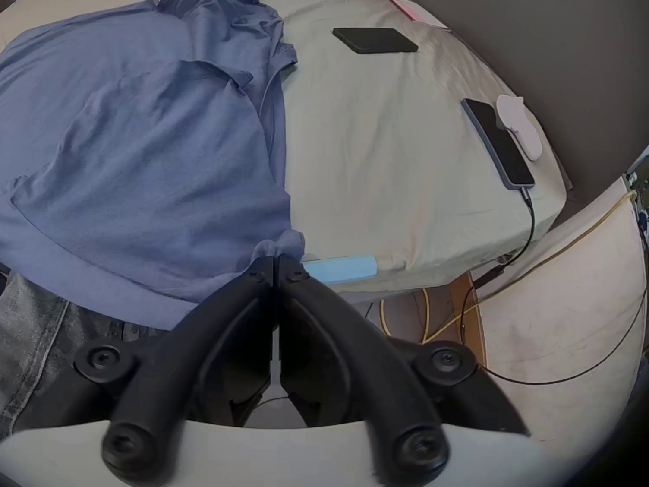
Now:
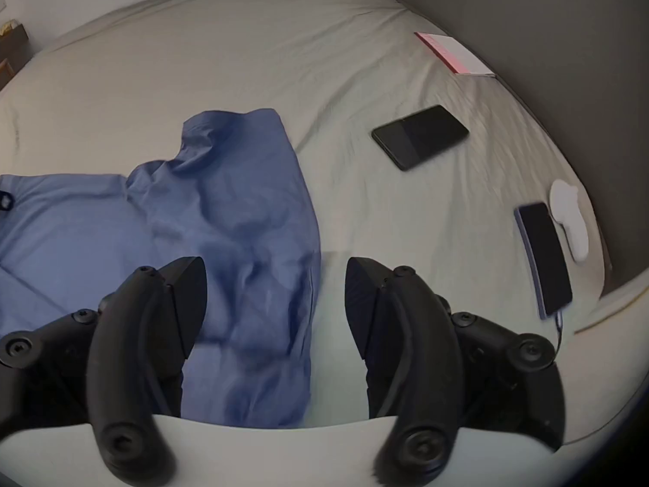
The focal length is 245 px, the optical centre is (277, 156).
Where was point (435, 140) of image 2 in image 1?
[387, 44]
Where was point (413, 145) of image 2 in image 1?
[367, 42]
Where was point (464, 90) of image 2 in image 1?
[418, 29]
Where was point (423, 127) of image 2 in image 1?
[377, 36]
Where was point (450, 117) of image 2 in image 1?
[402, 36]
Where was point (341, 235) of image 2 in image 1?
[304, 74]
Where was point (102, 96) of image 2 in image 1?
[97, 6]
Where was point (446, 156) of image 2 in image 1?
[396, 54]
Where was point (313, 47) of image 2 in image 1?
out of view
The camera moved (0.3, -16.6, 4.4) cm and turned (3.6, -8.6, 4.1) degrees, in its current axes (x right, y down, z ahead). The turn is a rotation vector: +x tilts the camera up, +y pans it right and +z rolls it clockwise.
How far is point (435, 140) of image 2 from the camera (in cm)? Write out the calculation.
Same point in image 1: (387, 44)
Lens distortion: too large to triangulate
Depth by eye ≈ 30.9 cm
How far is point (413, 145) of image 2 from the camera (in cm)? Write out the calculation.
Same point in image 1: (367, 42)
Lens distortion: too large to triangulate
Depth by eye ≈ 30.6 cm
